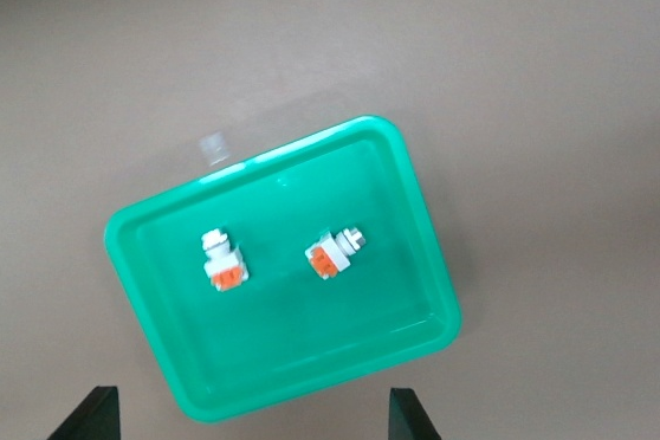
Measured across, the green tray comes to 331 mm.
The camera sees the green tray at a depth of 543 mm.
